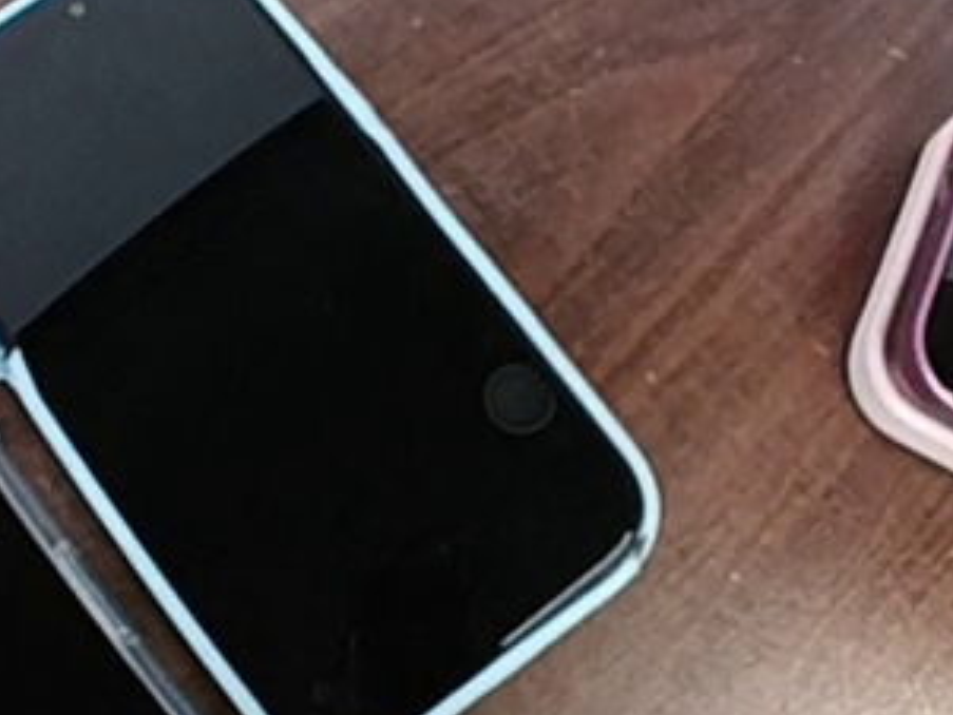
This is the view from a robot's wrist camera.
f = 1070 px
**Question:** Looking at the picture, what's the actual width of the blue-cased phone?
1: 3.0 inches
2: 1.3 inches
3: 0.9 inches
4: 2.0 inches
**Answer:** 1

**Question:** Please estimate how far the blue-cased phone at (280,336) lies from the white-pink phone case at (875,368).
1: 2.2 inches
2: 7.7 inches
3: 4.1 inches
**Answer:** 3

